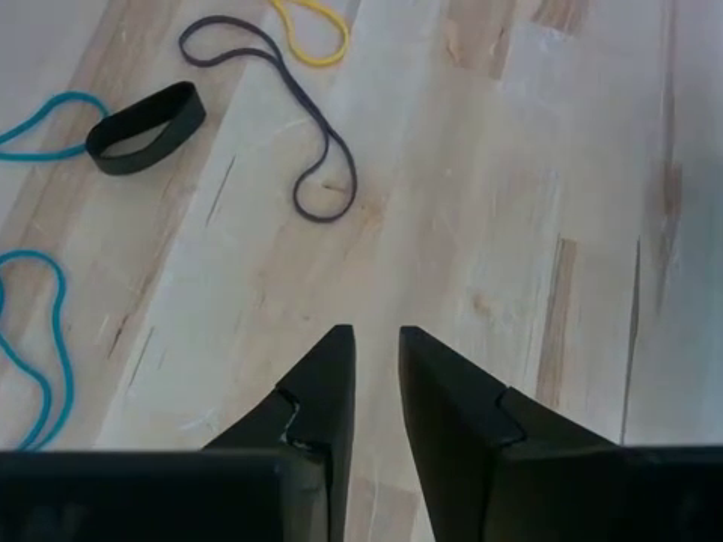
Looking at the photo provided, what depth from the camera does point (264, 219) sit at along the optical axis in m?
0.228

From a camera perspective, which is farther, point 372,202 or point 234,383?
point 372,202

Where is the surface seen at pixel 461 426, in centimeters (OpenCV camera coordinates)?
(1.5, 2.3, 7.2)

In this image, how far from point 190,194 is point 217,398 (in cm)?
9.3

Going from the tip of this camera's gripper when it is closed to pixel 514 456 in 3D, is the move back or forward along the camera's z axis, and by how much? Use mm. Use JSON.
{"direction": "back", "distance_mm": 51}

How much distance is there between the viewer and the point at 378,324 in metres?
0.224

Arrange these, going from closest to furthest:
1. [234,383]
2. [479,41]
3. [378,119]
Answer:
[234,383] → [378,119] → [479,41]

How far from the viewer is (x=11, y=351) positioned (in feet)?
0.632

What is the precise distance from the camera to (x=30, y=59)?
22.8cm

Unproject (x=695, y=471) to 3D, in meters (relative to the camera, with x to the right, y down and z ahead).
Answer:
(0.024, 0.014, 0.036)

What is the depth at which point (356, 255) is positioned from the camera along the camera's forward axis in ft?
0.757

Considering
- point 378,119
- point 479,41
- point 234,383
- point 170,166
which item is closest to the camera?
point 234,383

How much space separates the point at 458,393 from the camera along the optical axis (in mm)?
75

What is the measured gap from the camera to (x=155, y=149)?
21.8 centimetres

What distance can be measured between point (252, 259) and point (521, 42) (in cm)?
19.8

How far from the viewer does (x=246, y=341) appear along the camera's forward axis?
21.2 centimetres

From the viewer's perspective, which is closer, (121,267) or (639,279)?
(121,267)

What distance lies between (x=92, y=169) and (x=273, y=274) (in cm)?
9.7

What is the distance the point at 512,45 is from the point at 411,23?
0.194 feet

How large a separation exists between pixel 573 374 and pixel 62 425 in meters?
0.223

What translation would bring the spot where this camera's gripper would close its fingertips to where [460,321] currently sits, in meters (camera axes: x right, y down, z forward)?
(0.040, 0.006, 0.121)

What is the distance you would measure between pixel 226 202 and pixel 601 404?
0.651 feet

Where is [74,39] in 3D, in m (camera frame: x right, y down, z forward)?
(-0.142, -0.115, 0.235)

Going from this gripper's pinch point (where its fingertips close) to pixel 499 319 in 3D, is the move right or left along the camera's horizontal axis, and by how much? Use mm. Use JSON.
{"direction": "right", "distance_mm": 59}

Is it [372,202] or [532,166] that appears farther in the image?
[532,166]

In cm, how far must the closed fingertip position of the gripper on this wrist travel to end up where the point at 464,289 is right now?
13.3

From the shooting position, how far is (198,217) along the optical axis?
0.222 m
